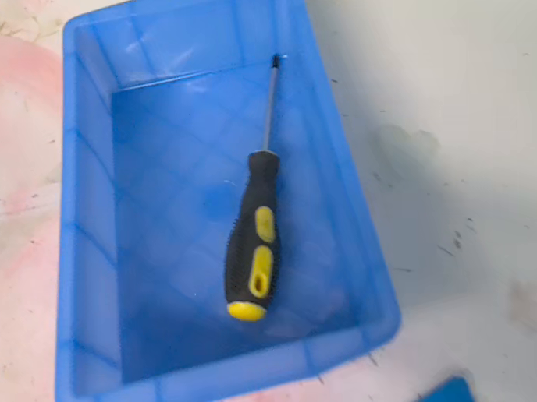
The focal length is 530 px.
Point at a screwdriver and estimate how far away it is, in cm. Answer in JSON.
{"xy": [254, 234], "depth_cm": 26.4}
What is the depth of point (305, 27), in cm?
28.6
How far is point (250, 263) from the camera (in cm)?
25.5
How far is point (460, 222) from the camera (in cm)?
28.9
